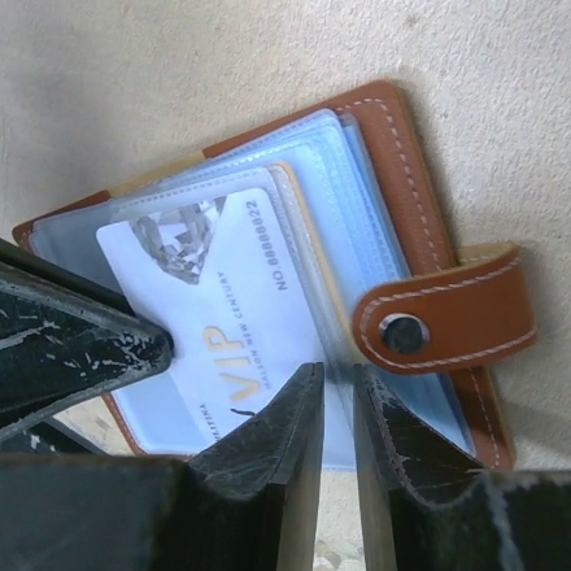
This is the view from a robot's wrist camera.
With columns numbered from the left edge, is the column shift that would bring the white credit card @ (197,256) to the centre negative or positive?
=> positive
To move the white credit card @ (197,256) away from the middle of the image, do I slide it right or left?
=> left
